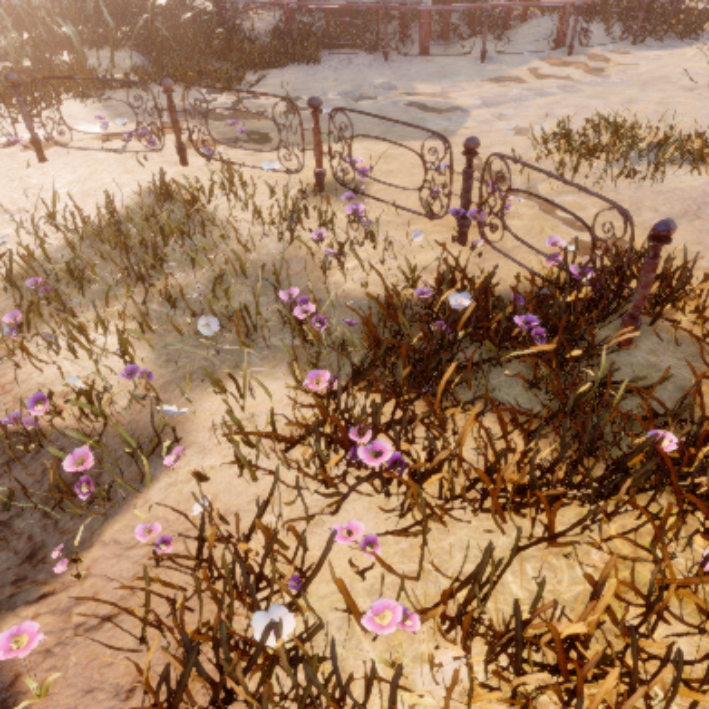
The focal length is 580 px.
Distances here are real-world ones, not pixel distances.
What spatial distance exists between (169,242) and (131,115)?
4755 millimetres

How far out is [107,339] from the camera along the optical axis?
5.08 m

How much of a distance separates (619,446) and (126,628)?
288 centimetres

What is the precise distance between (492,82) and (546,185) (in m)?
5.11

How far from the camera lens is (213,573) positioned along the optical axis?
8.82 ft

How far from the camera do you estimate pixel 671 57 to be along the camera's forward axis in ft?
40.4

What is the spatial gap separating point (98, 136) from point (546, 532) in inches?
340

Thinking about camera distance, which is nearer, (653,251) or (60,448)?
(653,251)

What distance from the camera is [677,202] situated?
6440 millimetres

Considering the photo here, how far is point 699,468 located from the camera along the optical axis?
284cm

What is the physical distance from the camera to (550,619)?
7.45 feet

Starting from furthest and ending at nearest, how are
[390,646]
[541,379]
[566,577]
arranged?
[541,379] > [566,577] > [390,646]

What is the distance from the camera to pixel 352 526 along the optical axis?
268 cm

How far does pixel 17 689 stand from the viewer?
7.92 ft

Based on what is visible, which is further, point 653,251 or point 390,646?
point 653,251

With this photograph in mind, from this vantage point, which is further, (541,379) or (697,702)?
(541,379)

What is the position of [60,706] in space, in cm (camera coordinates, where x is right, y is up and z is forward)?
(-122, -147, 234)

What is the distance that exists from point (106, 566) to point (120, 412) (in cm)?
148

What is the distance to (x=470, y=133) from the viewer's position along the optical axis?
8612mm

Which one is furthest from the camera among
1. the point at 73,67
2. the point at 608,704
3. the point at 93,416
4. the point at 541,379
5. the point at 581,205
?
the point at 73,67

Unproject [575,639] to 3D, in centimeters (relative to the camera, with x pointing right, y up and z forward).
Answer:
(86, -110, 212)

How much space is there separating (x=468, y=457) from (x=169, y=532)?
5.93 feet

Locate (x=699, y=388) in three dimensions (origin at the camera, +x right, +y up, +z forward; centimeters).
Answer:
(211, -22, 346)
